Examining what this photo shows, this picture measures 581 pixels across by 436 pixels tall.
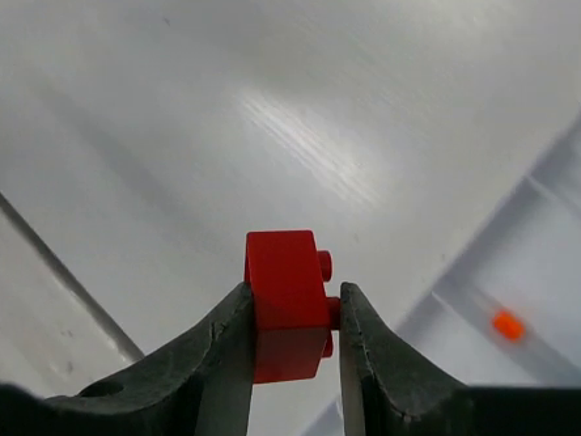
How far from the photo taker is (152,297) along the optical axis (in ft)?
1.457

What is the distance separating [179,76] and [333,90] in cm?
12.9

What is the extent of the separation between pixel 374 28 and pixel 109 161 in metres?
0.254

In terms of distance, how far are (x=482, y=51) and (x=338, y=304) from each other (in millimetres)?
215

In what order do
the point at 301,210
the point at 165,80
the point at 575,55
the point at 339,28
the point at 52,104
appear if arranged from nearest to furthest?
1. the point at 575,55
2. the point at 339,28
3. the point at 301,210
4. the point at 165,80
5. the point at 52,104

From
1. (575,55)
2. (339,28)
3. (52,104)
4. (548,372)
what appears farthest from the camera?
(52,104)

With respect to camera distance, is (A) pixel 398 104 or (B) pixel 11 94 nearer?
(A) pixel 398 104

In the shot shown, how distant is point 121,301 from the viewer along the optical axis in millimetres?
465

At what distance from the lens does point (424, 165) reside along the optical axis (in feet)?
1.018

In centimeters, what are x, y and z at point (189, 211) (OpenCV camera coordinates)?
(-7.9, -0.5, 40.9)

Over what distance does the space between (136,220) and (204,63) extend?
14.5 centimetres

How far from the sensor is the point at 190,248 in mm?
414

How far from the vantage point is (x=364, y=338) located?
98 millimetres

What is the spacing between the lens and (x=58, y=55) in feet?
1.511

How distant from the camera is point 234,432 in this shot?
0.344 ft

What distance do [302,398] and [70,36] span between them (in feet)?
1.172

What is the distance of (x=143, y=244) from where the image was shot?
439 mm

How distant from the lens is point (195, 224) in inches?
16.04

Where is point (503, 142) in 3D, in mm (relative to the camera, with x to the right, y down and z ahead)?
(120, -43, 286)

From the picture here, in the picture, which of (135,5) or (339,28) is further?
(135,5)

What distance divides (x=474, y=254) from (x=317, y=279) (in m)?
0.193

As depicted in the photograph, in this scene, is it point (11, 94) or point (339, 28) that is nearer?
point (339, 28)

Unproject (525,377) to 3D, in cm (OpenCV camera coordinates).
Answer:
(13.8, 9.4, 29.2)
